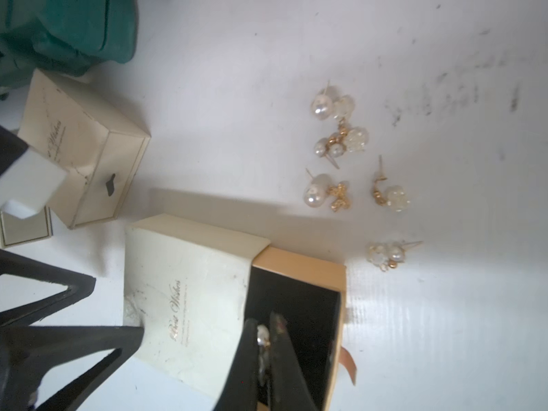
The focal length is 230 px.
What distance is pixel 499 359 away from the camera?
13.4cm

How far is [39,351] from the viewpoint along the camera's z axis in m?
0.103

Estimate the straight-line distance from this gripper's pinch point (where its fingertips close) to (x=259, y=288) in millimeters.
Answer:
29

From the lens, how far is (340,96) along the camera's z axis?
0.447 ft

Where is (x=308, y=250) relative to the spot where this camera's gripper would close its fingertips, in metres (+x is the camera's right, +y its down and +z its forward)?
(0.029, -0.023, 0.056)

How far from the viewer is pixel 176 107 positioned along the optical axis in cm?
16.1

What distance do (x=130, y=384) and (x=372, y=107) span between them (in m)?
0.293

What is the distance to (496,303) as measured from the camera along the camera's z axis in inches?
5.18

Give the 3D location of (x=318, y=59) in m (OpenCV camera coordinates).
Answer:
(0.025, -0.080, 0.136)

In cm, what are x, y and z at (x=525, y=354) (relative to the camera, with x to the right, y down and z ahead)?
(13.0, 7.2, 13.1)

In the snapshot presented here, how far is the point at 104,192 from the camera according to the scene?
0.163 meters

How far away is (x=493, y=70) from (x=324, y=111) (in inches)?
3.14

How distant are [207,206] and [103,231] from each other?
112 mm

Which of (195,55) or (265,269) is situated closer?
(265,269)

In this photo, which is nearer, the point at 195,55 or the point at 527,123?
the point at 527,123

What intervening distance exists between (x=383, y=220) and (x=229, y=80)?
12.6 centimetres

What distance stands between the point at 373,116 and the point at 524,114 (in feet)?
0.215

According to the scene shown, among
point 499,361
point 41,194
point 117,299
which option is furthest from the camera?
point 117,299

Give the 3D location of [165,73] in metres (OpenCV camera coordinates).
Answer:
(-0.079, -0.089, 0.160)

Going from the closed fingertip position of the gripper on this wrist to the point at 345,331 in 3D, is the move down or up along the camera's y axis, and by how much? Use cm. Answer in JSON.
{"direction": "down", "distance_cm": 2.5}

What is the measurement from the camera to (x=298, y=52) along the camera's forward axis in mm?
138

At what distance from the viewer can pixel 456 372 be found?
14.0 centimetres

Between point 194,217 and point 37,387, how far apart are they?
114mm

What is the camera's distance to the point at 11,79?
16.1 cm

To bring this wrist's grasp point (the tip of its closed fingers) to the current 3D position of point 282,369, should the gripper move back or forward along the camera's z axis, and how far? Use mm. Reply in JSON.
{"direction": "back", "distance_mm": 26}

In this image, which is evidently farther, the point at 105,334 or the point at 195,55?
the point at 195,55

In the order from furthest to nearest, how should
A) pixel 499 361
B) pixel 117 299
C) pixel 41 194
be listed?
1. pixel 117 299
2. pixel 499 361
3. pixel 41 194
